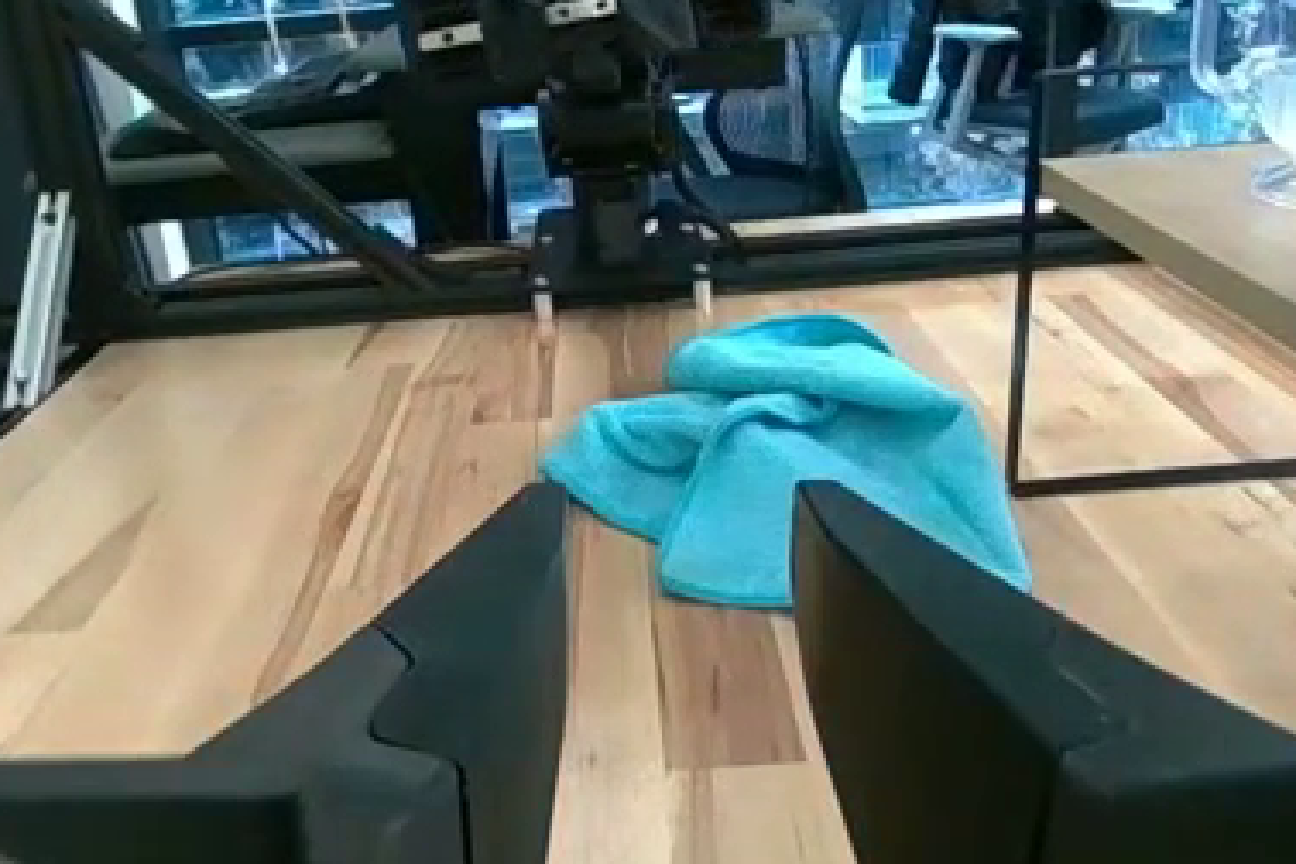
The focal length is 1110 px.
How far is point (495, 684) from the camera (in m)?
0.07
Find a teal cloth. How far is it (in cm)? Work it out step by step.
Position in the image: (797, 406)
Edge pixels: (550, 478), (988, 446)
Span in the image = √((988 - 550)² + (478 - 446)²) = 439 px
Physical span ≈ 19.4 cm
Depth = focal length · physical span / span in the image = 1110 · 19.4 / 439 = 49.1 cm
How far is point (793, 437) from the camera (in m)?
0.50
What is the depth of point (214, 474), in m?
0.57
